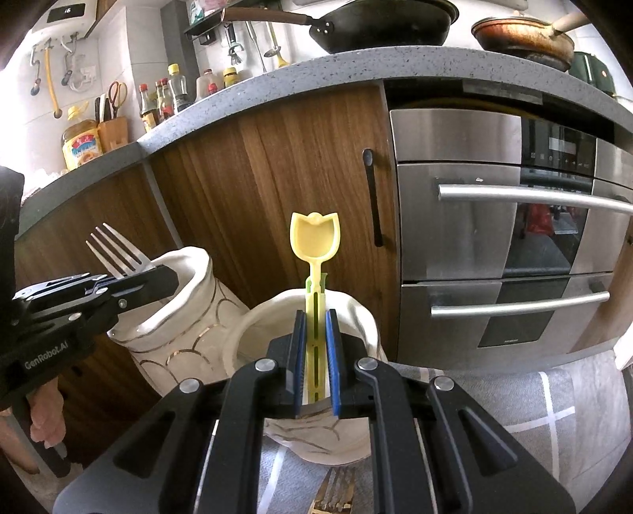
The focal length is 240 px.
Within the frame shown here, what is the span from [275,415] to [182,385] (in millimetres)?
32

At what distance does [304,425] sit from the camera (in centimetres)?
9.3

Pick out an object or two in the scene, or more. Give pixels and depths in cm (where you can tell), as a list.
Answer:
- grey mat (514, 395)
- yellow tulip spoon (315, 237): 12.3 cm

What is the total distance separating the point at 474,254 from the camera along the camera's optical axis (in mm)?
342

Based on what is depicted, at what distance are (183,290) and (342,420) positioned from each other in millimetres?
100

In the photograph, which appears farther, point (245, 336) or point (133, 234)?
point (133, 234)

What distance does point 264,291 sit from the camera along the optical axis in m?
0.526

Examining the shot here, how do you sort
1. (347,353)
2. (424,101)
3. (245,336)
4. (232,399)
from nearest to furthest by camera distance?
(232,399), (347,353), (245,336), (424,101)

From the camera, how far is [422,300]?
0.418 metres

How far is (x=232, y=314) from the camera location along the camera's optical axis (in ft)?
0.450

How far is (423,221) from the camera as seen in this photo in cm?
34.0

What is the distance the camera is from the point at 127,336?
9.2 cm

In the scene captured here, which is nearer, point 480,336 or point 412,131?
point 412,131

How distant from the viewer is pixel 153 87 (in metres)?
0.603

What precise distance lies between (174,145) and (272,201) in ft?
0.749

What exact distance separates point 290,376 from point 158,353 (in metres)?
0.078

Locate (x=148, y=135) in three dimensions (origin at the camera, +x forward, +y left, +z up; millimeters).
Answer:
(334, 309, 232)

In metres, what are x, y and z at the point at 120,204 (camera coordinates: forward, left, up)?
(0.352, 0.373, 0.106)
